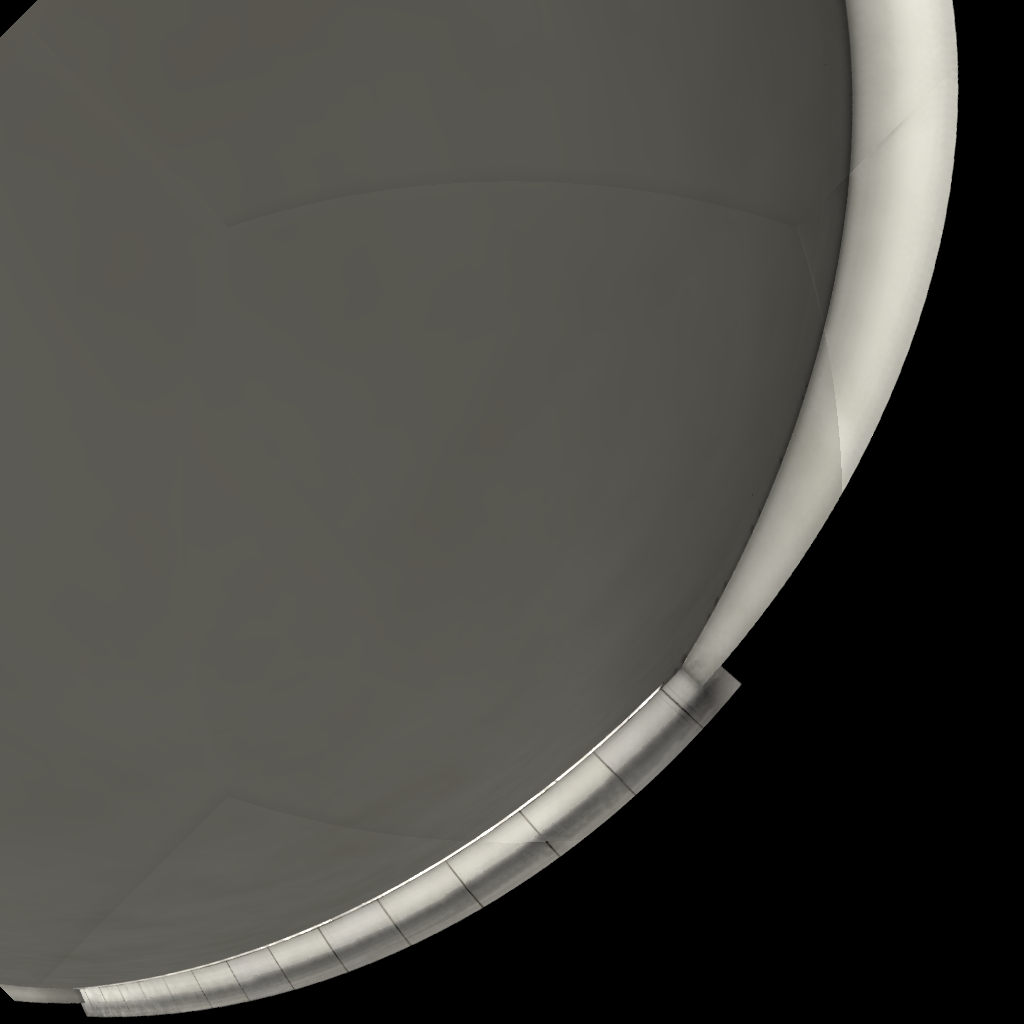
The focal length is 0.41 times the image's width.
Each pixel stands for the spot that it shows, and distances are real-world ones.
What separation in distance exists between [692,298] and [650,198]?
6.2 centimetres

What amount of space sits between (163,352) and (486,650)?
21.4 cm

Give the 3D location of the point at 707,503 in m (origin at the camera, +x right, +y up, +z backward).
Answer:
(0.177, 0.008, -0.353)

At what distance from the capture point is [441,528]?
0.152m

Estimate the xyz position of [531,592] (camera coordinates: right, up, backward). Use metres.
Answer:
(0.011, -0.044, -0.227)

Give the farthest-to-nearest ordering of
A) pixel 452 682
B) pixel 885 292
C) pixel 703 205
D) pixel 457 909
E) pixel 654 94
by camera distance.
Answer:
pixel 457 909
pixel 885 292
pixel 452 682
pixel 703 205
pixel 654 94

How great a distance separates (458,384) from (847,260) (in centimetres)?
43.8

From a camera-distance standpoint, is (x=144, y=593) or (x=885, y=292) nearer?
(x=144, y=593)

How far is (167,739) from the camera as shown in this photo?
113 mm

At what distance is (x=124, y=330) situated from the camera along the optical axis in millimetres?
54

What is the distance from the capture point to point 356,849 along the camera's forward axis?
0.357m

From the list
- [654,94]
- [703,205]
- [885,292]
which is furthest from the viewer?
[885,292]

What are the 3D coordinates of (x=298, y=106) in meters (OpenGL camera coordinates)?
(-0.044, 0.083, -0.049)

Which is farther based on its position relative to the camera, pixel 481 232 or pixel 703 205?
pixel 703 205

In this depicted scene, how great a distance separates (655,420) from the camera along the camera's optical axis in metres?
0.207

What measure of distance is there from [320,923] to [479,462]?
5.241 feet

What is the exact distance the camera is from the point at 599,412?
17.3 centimetres

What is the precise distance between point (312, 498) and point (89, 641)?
0.089m

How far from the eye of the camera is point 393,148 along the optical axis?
67mm

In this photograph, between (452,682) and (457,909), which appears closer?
(452,682)

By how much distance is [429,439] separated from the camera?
126mm

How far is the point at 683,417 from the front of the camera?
0.744ft

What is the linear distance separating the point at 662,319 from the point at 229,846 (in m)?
0.429
